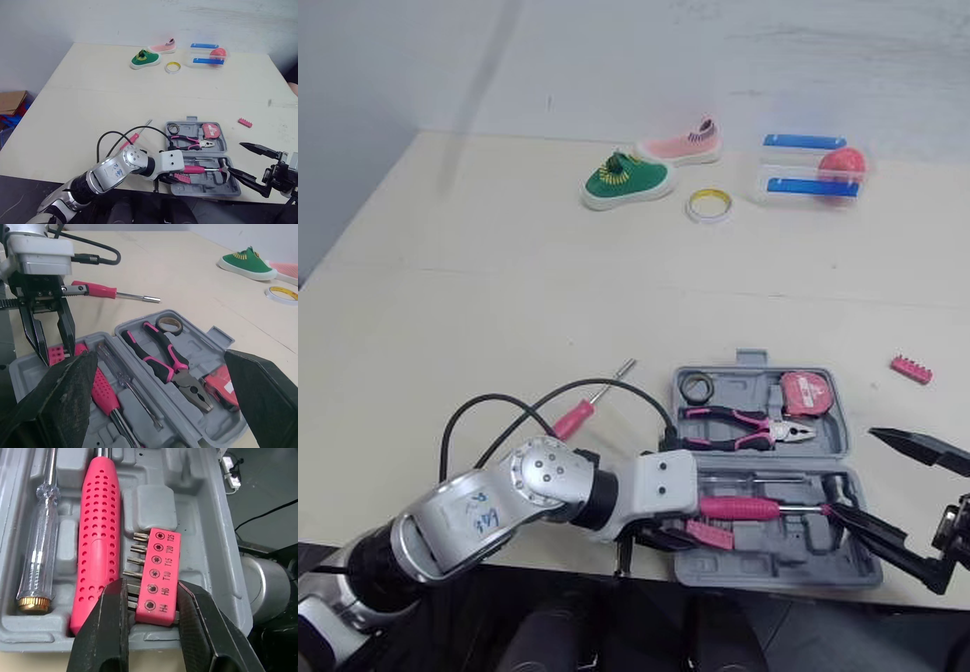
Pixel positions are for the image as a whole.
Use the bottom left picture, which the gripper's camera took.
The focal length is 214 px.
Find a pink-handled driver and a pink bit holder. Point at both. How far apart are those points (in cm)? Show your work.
Pink-handled driver: pixel (99, 541), depth ~ 10.2 cm
Pink bit holder: pixel (156, 576), depth ~ 9.4 cm
Gap in the image plane ~ 3.2 cm
Depth gap = 10.2 - 9.4 = 0.8 cm
Distance = sqrt(gap in the image plane**2 + depth gap**2) = sqrt(3.2**2 + 0.8**2) = 3.3 cm
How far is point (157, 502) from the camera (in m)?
0.12
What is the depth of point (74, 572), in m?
0.11
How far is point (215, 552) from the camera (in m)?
0.12
